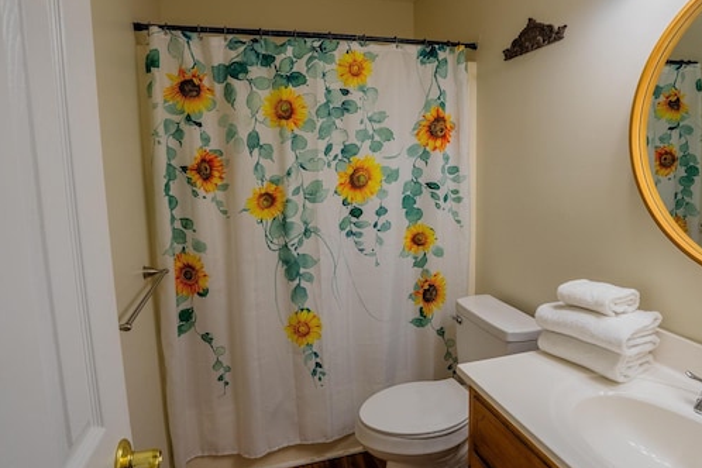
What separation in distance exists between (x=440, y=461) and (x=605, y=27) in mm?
1627

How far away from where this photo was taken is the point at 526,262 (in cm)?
164

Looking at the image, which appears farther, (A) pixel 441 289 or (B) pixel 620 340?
(A) pixel 441 289

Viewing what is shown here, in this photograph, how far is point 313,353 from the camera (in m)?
1.89

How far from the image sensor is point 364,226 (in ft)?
6.04

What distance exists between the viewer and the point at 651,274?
1.13m

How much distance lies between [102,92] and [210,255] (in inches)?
30.2

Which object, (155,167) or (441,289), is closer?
(155,167)

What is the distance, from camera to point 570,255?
4.64ft

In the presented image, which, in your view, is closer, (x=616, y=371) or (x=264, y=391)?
(x=616, y=371)

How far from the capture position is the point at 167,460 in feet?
5.82

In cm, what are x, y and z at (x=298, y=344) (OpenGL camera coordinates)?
(-24, -51, -187)

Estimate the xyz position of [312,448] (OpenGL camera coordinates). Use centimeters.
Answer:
(-19, -106, -203)

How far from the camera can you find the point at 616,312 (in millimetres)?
1075

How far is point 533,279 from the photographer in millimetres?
1607

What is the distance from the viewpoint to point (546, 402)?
0.99 m

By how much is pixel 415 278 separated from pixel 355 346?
0.44m

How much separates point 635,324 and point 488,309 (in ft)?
2.12

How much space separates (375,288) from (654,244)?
1.12 metres

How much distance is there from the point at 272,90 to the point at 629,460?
1.68 m

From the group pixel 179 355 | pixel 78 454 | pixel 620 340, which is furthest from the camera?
pixel 179 355

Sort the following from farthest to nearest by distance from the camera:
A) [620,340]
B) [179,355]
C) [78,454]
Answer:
[179,355] > [620,340] > [78,454]

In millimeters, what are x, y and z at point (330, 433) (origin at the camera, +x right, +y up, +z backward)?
(-94, -961, -1976)
